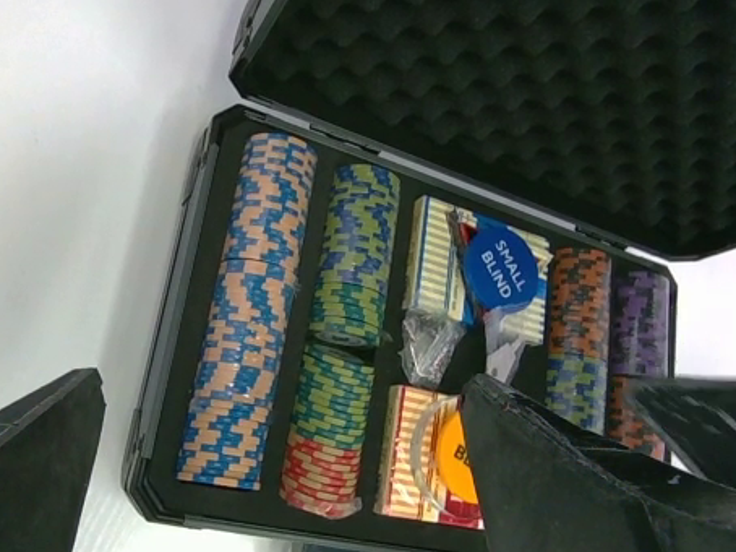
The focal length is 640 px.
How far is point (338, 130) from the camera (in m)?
0.341
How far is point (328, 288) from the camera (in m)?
0.320
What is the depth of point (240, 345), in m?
0.291
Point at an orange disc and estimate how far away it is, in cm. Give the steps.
Position in the image: (454, 470)
Edge pixels: (444, 422), (460, 497)
Apparent span = sqrt((460 - 444)**2 + (497 - 422)**2) = 77 px
Real span ~ 3.8 cm
Distance = focal length * real span / apparent span = 640 * 3.8 / 77 = 31.6 cm
